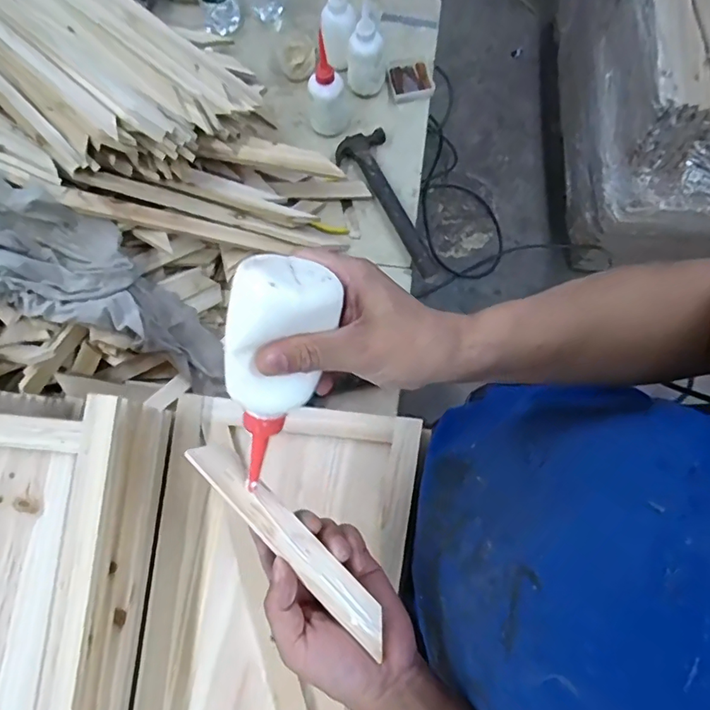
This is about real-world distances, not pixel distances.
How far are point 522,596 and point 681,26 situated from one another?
125.0cm

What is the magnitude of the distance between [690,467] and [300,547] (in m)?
0.251

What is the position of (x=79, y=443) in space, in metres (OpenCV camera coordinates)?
(-0.240, 0.077, 0.429)

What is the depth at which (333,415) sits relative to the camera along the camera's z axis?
0.523 metres

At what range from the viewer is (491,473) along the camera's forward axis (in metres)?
0.386

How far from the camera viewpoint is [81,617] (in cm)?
40.3

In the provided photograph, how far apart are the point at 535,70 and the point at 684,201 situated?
0.835m

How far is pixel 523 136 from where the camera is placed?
5.025 ft

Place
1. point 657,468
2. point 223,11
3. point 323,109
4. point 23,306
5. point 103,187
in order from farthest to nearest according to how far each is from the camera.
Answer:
1. point 223,11
2. point 323,109
3. point 103,187
4. point 23,306
5. point 657,468

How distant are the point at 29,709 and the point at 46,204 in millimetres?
547

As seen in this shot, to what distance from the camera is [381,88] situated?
84.9 centimetres

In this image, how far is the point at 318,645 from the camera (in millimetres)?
334

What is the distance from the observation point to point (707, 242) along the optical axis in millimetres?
1163

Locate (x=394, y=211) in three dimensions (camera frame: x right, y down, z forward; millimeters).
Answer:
(63, -228, 781)

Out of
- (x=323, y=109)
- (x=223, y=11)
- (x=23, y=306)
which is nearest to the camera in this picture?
(x=23, y=306)

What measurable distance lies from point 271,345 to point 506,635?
0.745 ft

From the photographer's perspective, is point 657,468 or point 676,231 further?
point 676,231

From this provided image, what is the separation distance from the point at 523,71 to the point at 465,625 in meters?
1.804

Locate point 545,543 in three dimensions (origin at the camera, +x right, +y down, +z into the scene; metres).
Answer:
(0.114, 0.113, 0.295)

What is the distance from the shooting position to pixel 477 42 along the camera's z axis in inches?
65.89

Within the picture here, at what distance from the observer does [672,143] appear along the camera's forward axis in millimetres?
1059

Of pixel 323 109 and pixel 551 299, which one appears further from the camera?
pixel 323 109

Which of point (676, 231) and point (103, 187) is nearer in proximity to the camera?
point (103, 187)
